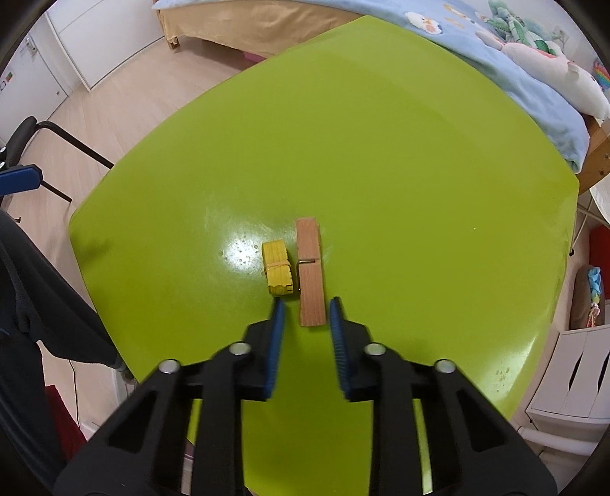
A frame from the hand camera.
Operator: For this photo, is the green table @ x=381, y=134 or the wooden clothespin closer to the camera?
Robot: the wooden clothespin
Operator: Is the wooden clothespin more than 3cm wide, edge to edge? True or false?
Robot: false
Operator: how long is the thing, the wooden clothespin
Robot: 5.9cm
